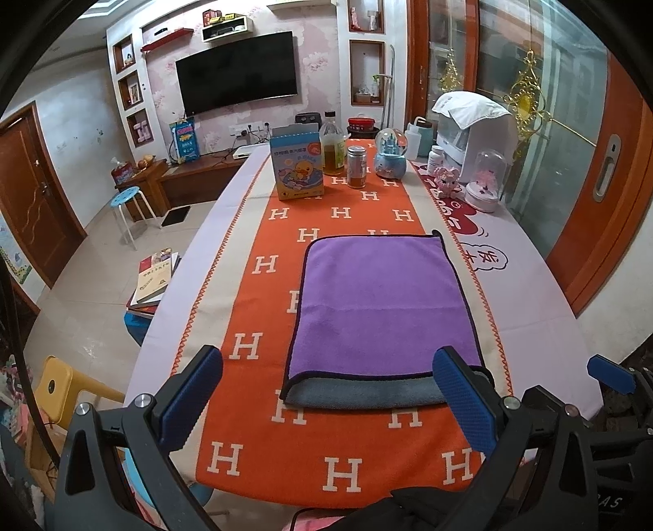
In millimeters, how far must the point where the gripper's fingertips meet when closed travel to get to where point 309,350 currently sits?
226

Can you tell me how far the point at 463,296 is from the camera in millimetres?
396

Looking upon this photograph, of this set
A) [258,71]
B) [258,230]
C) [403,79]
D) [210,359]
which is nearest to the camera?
[210,359]

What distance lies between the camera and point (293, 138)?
1.701 feet

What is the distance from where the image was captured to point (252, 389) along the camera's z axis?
1.028 ft

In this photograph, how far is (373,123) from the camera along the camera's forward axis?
5.508ft

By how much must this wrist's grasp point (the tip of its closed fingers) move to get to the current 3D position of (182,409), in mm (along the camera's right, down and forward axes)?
(-50, 12, -61)

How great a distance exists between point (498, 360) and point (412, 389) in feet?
0.528

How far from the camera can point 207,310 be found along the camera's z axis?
40.8cm

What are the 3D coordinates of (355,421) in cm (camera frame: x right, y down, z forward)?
(3.9, 18.4, 27.9)

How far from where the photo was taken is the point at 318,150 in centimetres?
54.9

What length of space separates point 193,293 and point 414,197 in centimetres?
59.3

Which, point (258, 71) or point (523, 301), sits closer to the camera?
point (523, 301)

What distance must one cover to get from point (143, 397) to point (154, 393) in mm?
343

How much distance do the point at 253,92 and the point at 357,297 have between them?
7.271ft

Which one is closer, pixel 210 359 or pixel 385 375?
pixel 210 359

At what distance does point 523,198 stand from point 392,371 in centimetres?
85.2

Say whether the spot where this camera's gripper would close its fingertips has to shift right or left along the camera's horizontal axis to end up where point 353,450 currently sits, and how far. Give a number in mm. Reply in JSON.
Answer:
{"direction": "right", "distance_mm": 35}

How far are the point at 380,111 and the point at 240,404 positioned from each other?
2.289m

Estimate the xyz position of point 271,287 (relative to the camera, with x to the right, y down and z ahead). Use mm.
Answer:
(-95, 19, 439)

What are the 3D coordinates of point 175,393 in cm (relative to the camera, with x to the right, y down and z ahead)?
(-5.3, 4.1, 7.0)

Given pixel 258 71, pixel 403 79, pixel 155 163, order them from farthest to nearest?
pixel 155 163 → pixel 258 71 → pixel 403 79

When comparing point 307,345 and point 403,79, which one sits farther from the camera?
point 403,79

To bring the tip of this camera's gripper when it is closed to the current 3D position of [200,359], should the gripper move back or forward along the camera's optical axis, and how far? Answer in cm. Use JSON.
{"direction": "back", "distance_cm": 3.9}

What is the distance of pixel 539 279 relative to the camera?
1.370 ft

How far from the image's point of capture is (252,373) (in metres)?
0.330

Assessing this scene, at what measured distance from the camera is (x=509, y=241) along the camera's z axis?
1.658 ft
